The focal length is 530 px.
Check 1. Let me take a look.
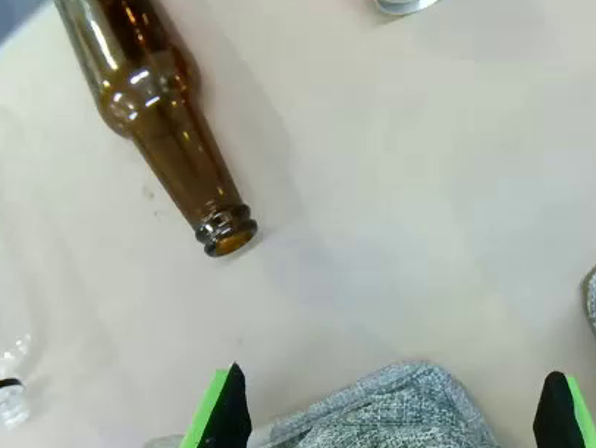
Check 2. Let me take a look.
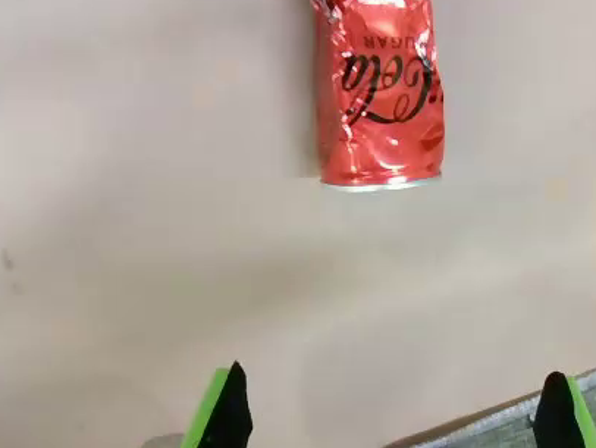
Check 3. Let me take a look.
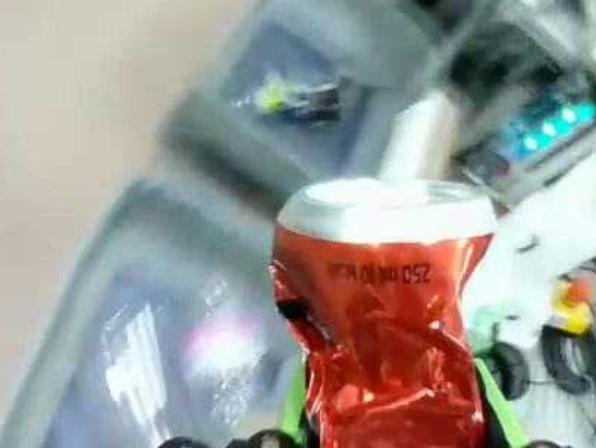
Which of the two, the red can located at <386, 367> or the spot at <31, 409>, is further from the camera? the spot at <31, 409>
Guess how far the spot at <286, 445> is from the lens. ~10.6cm
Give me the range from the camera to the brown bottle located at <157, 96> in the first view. ~21.8cm
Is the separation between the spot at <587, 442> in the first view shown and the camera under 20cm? yes
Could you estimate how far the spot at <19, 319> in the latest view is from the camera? ~35.4cm
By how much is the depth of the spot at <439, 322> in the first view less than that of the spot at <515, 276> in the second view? 6.6cm
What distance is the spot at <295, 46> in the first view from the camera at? ~23.7cm
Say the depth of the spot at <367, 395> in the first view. ~19.7cm
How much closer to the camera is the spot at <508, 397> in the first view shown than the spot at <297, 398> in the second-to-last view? 4.8cm
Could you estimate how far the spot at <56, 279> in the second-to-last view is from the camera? ~19.9cm
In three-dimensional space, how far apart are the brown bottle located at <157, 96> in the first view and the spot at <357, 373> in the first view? ~14.1cm
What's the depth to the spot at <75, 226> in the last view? ~39.9cm
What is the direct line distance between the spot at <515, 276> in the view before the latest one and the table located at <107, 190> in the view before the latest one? ~20.7cm
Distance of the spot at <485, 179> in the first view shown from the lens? ~21.2cm
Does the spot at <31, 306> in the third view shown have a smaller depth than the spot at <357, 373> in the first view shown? no
